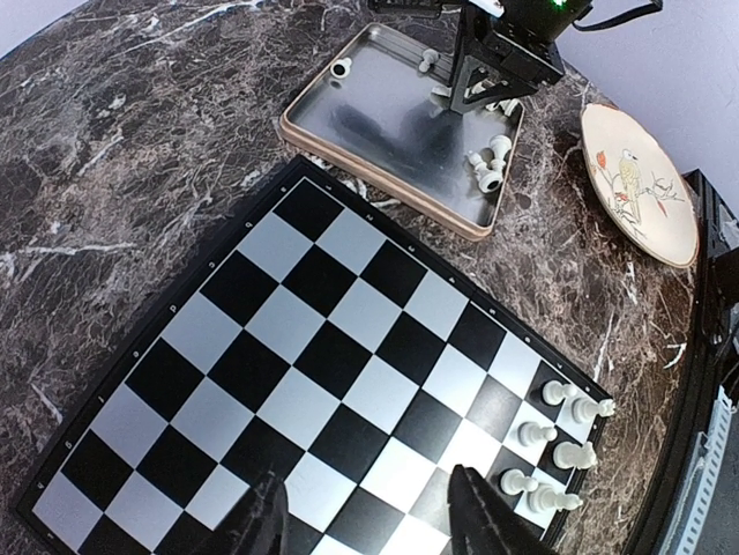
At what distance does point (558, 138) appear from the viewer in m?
0.349

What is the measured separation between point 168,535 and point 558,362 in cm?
25.5

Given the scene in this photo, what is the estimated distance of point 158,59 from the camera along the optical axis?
265 mm

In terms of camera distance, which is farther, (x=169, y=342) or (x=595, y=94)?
(x=595, y=94)

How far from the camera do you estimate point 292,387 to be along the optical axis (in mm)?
195

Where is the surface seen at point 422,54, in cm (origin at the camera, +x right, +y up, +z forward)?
(5.9, 20.9, 32.8)

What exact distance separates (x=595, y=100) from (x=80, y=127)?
0.549m

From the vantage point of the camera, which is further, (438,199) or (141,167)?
(438,199)

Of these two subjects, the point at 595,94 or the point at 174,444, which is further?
the point at 595,94

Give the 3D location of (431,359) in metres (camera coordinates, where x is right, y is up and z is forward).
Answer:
(0.041, -0.045, 0.219)

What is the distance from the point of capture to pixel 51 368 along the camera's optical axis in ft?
0.579

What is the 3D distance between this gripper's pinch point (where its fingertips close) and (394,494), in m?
0.113

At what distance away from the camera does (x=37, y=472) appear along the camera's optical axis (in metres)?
0.142

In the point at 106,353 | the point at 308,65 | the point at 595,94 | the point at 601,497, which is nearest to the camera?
the point at 106,353

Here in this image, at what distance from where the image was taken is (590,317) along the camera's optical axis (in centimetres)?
28.2

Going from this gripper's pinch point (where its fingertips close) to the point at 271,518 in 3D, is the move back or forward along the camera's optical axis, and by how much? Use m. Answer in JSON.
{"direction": "back", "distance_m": 0.020}

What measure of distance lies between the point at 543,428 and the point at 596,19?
0.529 meters

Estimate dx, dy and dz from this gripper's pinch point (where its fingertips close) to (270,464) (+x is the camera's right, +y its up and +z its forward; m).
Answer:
(-0.046, -0.037, 0.087)

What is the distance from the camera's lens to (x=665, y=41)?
0.357 meters

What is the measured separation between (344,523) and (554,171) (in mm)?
330

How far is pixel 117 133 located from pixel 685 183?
2.154 ft

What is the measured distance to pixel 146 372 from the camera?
17.8 cm

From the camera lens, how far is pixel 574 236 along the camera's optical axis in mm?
306

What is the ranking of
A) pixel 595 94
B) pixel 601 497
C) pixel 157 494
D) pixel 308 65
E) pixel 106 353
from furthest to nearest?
pixel 595 94 → pixel 308 65 → pixel 601 497 → pixel 106 353 → pixel 157 494

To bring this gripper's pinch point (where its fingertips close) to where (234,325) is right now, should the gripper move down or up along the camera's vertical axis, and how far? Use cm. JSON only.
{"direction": "up", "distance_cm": 3.0}

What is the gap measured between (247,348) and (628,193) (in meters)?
0.385

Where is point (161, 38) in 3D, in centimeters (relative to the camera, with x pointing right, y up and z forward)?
(-17.3, 21.0, 27.3)
